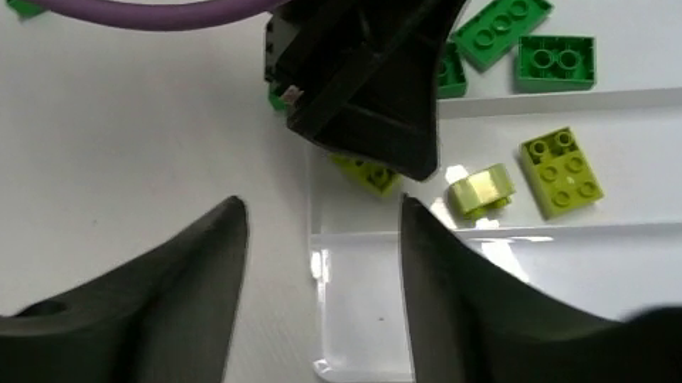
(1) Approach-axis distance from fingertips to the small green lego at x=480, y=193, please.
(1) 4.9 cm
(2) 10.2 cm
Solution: 2
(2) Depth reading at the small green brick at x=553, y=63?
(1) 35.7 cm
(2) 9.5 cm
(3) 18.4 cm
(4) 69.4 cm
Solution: 1
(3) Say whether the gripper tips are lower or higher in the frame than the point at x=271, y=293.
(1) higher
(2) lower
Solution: 1
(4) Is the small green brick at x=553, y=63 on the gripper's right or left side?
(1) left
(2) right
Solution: 2
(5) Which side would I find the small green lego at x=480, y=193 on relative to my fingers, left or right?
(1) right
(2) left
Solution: 1
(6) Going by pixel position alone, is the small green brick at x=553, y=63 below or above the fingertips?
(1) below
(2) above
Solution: 2
